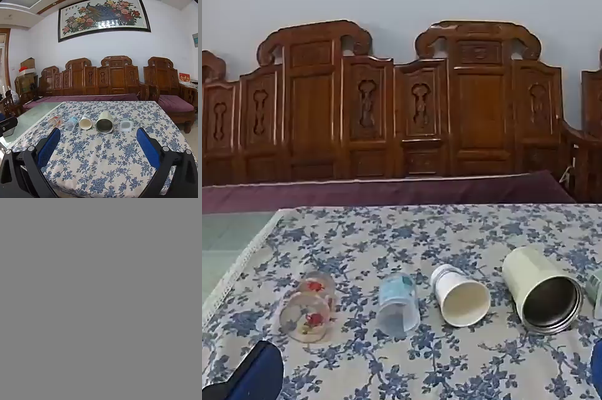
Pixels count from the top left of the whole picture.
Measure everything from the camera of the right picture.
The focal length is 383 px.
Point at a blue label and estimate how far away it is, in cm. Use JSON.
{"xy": [395, 290], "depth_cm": 51.2}
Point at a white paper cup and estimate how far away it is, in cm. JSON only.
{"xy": [459, 295], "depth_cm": 50.9}
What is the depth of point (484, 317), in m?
0.540
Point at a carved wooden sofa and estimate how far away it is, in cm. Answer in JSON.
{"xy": [377, 121], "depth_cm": 150.6}
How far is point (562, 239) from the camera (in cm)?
76.6
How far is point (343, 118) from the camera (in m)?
1.500
